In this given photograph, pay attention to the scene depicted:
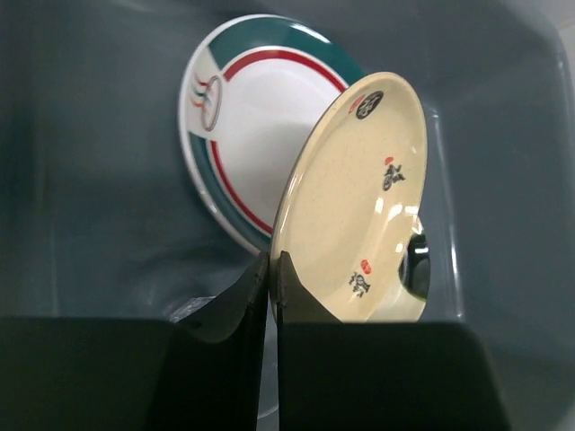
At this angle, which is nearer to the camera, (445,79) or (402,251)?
(402,251)

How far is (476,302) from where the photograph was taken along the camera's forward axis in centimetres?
43.4

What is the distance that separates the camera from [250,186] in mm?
254

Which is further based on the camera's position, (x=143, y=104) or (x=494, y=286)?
(x=494, y=286)

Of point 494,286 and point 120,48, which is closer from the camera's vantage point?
point 120,48

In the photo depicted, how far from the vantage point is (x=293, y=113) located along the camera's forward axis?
0.930 feet

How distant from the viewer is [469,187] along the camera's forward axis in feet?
1.433

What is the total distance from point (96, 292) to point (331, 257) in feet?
0.448

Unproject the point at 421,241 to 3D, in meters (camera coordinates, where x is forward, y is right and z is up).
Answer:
(0.396, 0.151, -0.025)

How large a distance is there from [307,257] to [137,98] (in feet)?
0.497

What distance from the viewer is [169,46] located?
0.241m

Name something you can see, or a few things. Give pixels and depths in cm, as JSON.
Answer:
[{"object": "beige plate", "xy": [359, 197], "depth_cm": 21.2}, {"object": "white teal-rimmed plate", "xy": [243, 108], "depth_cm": 25.5}, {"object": "plastic bin", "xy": [81, 180], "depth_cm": 20.2}]

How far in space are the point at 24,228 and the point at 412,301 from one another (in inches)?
13.64

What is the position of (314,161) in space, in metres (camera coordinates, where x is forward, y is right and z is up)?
(0.161, 0.012, 0.026)

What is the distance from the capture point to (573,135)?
0.364 metres

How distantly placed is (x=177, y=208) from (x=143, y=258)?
0.128ft

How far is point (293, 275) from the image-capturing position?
0.114 meters

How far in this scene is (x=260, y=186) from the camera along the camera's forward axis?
260mm
